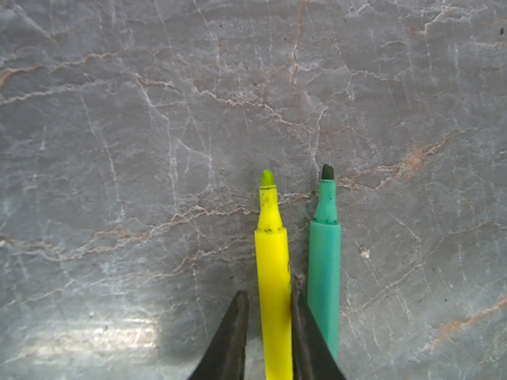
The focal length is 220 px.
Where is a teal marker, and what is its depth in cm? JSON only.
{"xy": [325, 232], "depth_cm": 10.1}
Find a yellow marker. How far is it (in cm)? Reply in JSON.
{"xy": [271, 254], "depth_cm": 9.3}
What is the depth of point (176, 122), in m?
0.098
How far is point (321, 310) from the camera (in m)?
0.101
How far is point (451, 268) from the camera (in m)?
0.133
